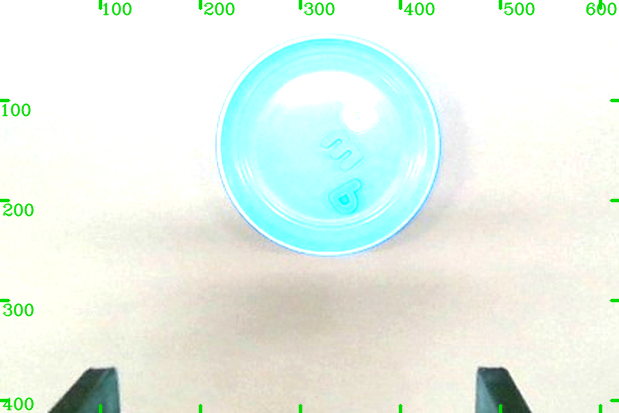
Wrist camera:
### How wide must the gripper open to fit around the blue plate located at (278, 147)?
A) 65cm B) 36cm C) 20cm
C)

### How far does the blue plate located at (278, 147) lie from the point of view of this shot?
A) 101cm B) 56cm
B)

